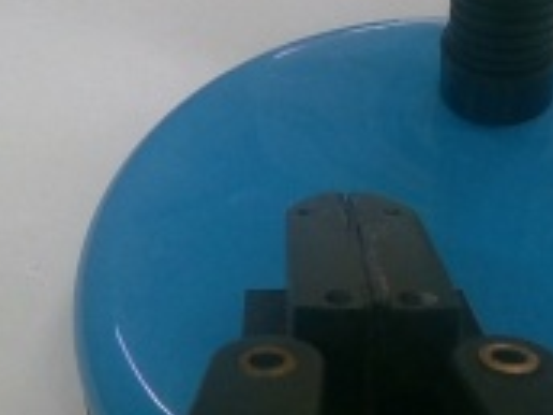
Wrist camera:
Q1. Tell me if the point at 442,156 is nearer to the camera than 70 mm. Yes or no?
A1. No.

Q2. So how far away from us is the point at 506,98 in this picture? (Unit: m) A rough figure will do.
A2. 0.14

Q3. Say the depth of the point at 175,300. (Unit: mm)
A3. 125

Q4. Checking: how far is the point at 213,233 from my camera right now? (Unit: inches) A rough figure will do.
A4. 5

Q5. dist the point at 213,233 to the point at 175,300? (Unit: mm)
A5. 16

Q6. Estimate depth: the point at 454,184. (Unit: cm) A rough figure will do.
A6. 13

